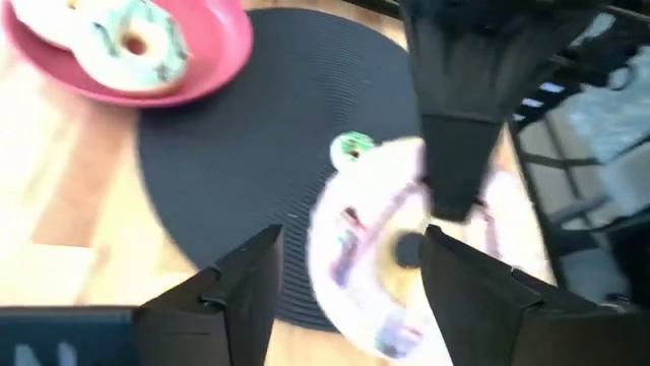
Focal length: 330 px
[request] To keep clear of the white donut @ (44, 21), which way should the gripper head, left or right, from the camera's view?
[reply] right
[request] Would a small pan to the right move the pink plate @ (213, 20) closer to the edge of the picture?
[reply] yes
